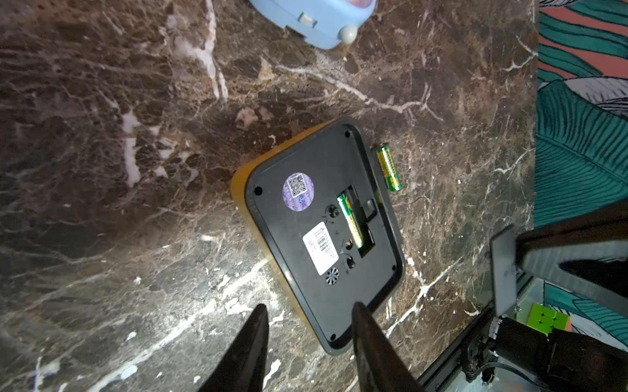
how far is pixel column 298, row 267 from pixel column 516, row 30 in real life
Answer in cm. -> About 53.7 centimetres.
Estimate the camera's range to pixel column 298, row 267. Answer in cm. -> About 14.5 centimetres.
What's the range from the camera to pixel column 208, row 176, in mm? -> About 148 millimetres.
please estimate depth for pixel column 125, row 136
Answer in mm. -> About 124 millimetres.
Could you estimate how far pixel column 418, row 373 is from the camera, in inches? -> About 11.7 inches.
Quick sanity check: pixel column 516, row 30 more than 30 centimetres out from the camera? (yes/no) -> Yes.
